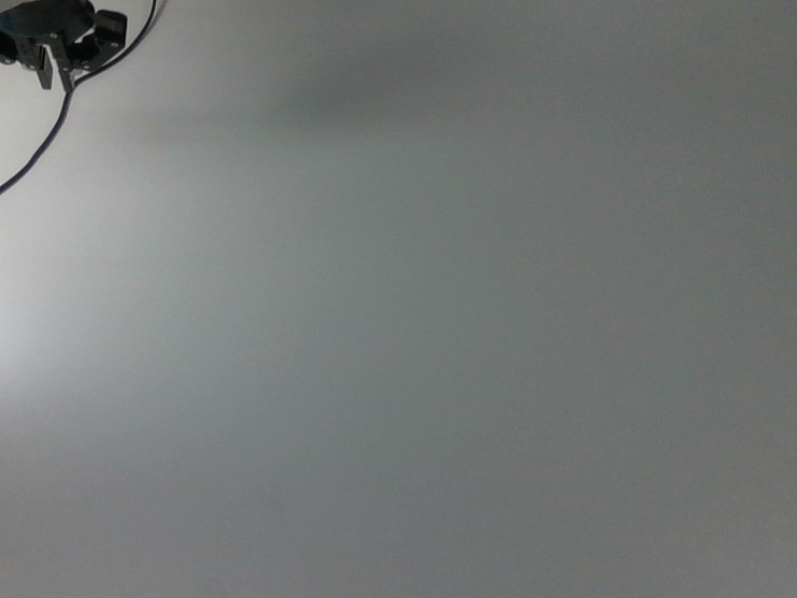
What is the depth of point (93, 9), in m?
0.732
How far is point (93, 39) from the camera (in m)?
0.778
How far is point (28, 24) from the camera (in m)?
0.678
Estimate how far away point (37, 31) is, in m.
0.689
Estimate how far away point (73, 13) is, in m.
0.695
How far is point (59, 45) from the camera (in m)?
0.741
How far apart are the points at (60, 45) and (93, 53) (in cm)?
2.9
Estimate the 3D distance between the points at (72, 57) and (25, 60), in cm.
3.8
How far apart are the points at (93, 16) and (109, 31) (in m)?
0.017
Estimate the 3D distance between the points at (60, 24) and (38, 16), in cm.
2.4
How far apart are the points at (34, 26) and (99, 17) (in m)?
0.066
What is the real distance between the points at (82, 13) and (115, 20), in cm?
3.4
